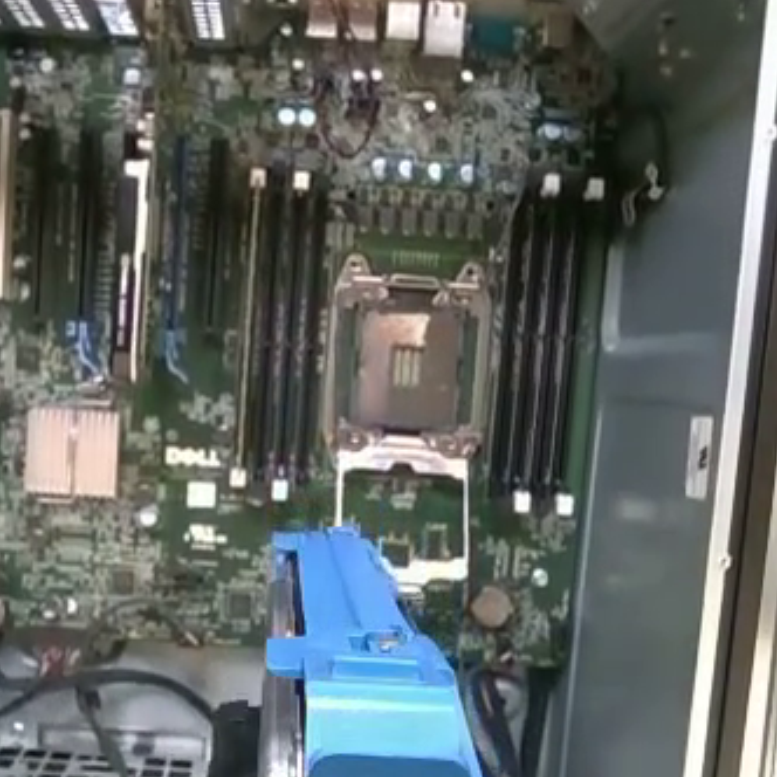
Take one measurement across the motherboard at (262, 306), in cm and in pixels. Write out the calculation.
True span: about 29.1 cm
Edges: (241, 642), (280, 35)
Apparent span = sqrt((280 - 241)^2 + (642 - 35)^2) = 608 px
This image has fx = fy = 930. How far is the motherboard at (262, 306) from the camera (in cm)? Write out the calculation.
Distance = focal length * true span / apparent span = 930 * 29.1 / 608 = 44.5 cm
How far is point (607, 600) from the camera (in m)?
0.421
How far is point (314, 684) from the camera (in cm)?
11.4
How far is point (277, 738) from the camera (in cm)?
12.0
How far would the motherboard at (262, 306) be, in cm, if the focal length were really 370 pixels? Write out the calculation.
Distance = focal length * true span / apparent span = 370 * 29.1 / 608 = 17.7 cm
